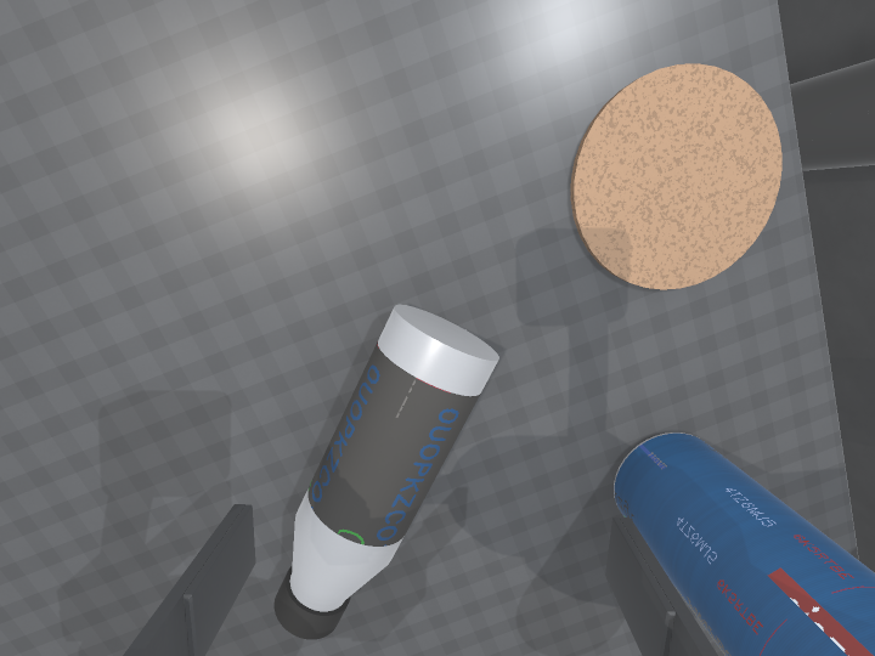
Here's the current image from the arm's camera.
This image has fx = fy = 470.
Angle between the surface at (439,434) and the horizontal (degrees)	28°
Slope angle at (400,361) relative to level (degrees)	39°
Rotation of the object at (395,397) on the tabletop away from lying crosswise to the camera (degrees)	64°
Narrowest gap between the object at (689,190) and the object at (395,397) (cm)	5.8 centimeters
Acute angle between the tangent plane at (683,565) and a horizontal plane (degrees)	90°
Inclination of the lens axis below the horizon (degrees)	74°
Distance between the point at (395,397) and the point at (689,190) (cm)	14.6 centimeters
